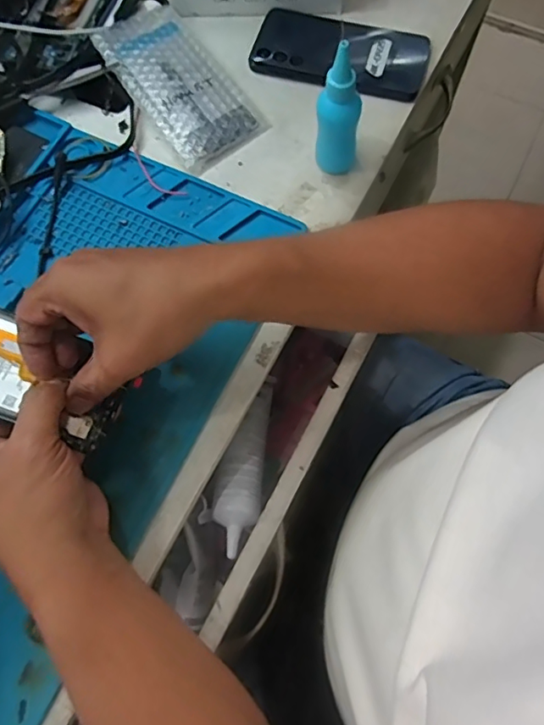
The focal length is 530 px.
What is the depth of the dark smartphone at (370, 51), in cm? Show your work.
Edges: (255, 40), (427, 73)
Physical span across the line of sight: about 16.8 cm
Span in the image = sqrt((427 - 255)^2 + (73 - 40)^2) = 175 px
Depth = focal length * physical span / span in the image = 530 * 16.8 / 175 = 50.9 cm
